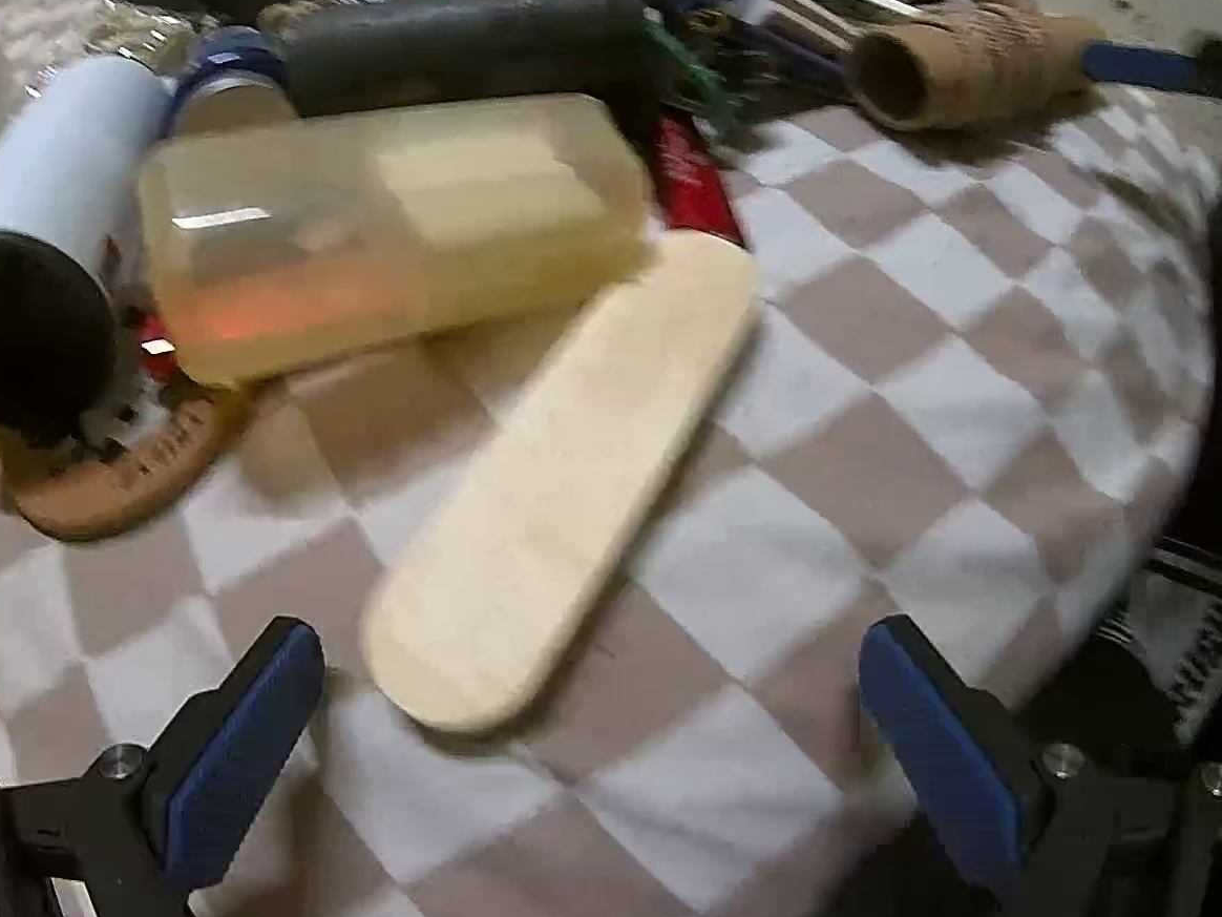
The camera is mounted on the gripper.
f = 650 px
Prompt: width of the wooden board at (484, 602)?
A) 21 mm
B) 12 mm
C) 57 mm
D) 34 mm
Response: D

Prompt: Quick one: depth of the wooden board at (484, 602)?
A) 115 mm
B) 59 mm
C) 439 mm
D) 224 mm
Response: A

